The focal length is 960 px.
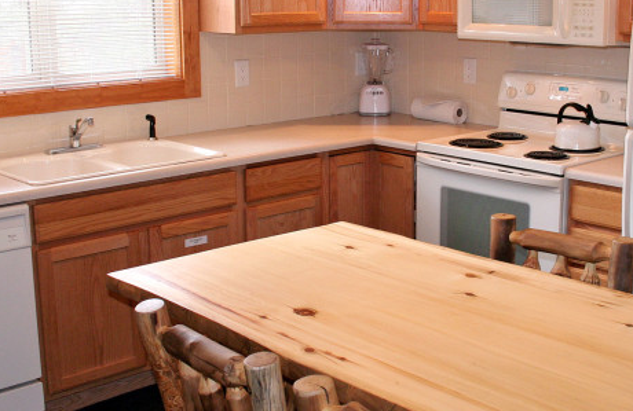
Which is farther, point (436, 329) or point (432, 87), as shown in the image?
point (432, 87)

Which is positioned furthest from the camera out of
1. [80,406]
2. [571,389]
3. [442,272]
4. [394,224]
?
[394,224]

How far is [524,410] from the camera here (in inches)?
61.0

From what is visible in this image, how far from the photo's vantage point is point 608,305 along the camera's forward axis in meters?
2.04

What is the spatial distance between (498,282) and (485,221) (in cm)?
173

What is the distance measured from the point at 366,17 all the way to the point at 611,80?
3.78ft

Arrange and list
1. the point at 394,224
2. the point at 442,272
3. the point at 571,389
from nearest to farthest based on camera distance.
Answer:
1. the point at 571,389
2. the point at 442,272
3. the point at 394,224

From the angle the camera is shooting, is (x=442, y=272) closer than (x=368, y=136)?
Yes

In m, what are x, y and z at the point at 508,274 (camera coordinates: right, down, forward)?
(0.46, 0.16, 2.27)

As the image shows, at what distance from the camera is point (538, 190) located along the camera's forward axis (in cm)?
364

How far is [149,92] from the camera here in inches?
167

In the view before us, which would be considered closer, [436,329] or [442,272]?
[436,329]

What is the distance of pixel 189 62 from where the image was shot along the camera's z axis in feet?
14.3

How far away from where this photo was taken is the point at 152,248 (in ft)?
12.2

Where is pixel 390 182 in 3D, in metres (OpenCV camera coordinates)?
(0.33, -0.11, 4.33)

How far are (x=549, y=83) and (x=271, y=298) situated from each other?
2.55 metres

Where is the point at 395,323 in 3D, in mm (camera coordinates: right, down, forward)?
(160, 239, 1940)

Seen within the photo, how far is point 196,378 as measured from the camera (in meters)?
1.71

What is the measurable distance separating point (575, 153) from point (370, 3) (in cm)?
122

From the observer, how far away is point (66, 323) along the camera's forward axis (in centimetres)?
354

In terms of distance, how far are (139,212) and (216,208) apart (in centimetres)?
35

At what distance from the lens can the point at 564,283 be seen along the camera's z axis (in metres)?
2.20

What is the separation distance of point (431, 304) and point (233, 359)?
1.97 feet
